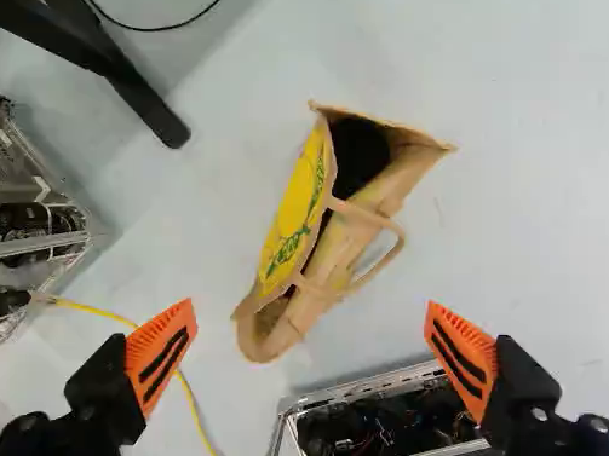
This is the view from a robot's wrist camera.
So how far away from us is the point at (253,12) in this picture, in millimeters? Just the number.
706
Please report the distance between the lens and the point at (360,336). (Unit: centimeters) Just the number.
75.8
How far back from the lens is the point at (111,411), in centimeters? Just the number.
10.5
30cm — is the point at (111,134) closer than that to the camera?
no
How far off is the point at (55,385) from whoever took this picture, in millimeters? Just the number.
880
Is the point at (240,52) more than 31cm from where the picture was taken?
yes
